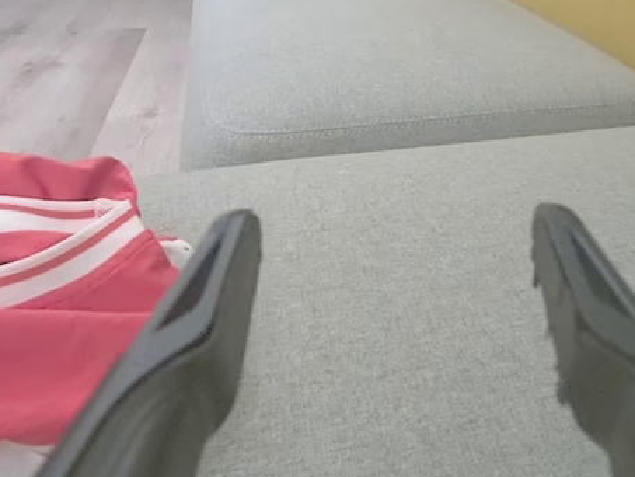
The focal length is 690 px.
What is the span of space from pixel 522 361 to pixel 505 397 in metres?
0.02

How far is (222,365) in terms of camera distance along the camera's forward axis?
0.09 metres

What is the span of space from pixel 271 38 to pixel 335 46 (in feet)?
0.35

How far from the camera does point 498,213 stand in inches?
16.61

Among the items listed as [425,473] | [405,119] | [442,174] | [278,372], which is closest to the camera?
[425,473]

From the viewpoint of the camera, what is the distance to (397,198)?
456 millimetres

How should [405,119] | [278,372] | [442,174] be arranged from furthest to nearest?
[405,119] > [442,174] > [278,372]

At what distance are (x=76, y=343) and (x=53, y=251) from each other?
39 mm

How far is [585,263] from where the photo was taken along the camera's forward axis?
0.292ft

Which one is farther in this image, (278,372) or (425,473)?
(278,372)

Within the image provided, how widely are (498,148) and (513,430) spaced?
297 mm

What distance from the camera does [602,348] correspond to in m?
0.08

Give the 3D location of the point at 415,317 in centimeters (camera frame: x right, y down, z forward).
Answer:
(4.9, 3.9, 34.4)

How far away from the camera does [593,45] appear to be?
96.7 centimetres

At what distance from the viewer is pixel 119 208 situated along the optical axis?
303 mm

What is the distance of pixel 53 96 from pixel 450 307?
5.601 feet

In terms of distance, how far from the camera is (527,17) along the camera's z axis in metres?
1.01

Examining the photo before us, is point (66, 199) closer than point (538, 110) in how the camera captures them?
Yes

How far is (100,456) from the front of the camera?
71 mm

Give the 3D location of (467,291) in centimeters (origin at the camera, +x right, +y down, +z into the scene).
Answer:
(7.9, 2.7, 35.8)

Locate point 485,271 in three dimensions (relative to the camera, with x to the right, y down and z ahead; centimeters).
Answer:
(9.2, 1.8, 37.2)

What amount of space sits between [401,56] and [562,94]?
7.56 inches
